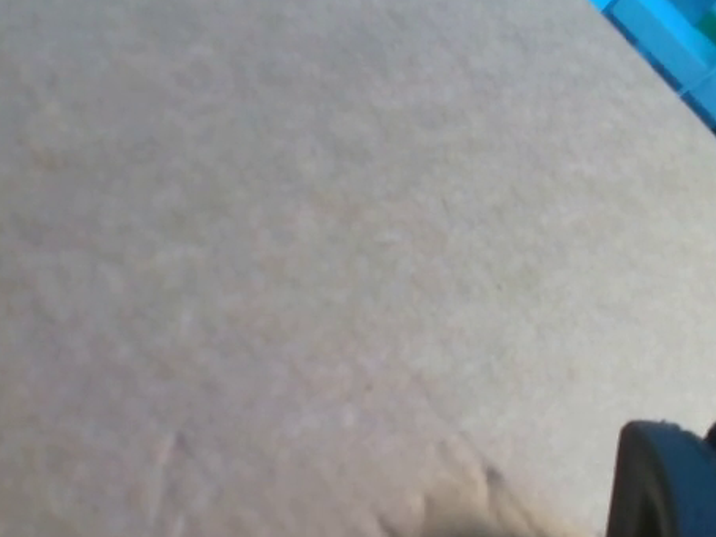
- Estimate the camera's range to the spot at pixel (65,447).
a) 18 cm b) 10 cm
- b
- What is the true 3D distance from the spot at pixel (436,526) to the spot at pixel (246,212)?
a) 9 cm b) 5 cm
- b
- Please give distance of the spot at pixel (145,161) from the spot at pixel (65,447).
a) 7 cm b) 4 cm c) 3 cm d) 2 cm
- b
- distance from camera to the spot at pixel (246,212)?
a) 26 cm b) 13 cm c) 7 cm d) 49 cm
- b
